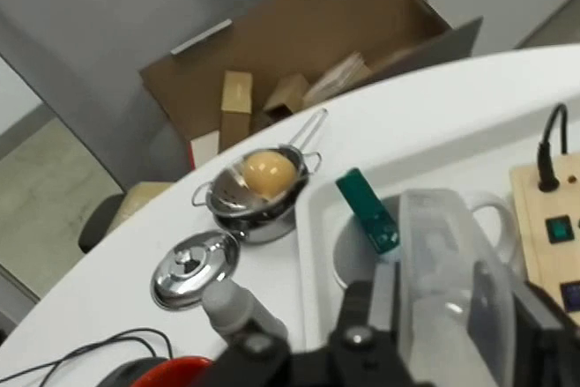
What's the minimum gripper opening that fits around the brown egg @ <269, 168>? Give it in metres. 0.047 metres
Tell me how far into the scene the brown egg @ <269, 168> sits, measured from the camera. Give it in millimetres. 617 millimetres
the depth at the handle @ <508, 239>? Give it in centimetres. 47.3 centimetres
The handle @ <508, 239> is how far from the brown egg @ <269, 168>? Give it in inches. 9.6 inches
